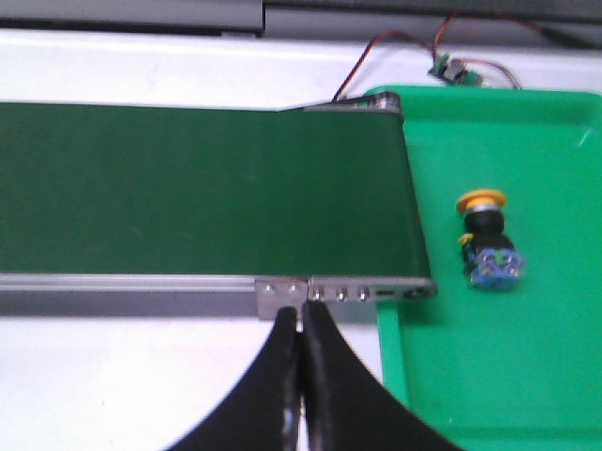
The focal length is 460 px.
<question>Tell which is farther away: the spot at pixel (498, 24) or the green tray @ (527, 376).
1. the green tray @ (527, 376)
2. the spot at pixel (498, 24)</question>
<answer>2.</answer>
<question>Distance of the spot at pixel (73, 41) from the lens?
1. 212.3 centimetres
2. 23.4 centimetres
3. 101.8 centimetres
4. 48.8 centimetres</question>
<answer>4.</answer>
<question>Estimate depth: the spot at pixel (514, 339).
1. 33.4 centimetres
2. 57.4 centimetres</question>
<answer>1.</answer>
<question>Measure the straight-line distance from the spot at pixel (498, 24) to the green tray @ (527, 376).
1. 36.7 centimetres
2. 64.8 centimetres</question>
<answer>1.</answer>
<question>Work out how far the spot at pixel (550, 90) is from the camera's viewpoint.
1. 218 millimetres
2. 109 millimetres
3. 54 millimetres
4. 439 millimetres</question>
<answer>4.</answer>
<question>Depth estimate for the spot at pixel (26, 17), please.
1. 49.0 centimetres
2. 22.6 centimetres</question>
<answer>1.</answer>
